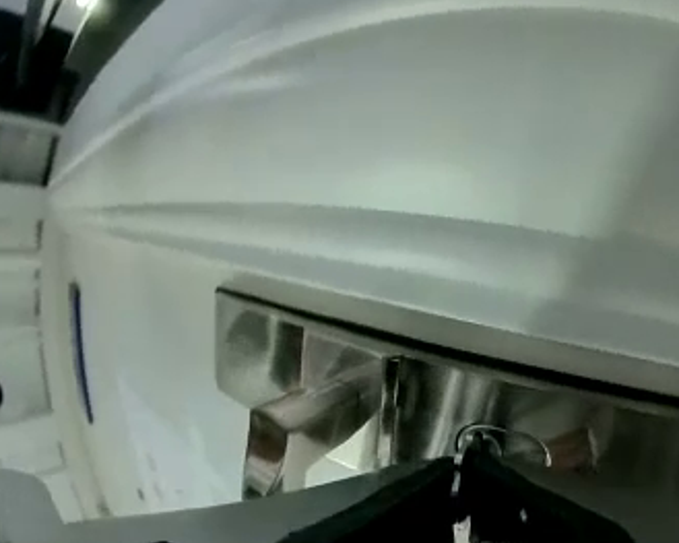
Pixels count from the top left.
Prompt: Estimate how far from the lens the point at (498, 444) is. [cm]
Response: 9.7 cm

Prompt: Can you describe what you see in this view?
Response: A pale, smooth panel with raised moulding fills most of the view, and a shiny metal plate with a lever-like handle is mounted on it. Dark gripper tips reach in from the bottom edge near a metal ring. On the left there are white surfaces and a thin dark blue strip.

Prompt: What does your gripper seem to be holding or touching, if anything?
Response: Something small with a metal ring

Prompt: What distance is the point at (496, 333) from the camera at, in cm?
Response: 10.9 cm

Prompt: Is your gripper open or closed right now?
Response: It looks closed, with its dark tips brought together.

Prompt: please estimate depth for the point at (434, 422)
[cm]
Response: 11.5 cm

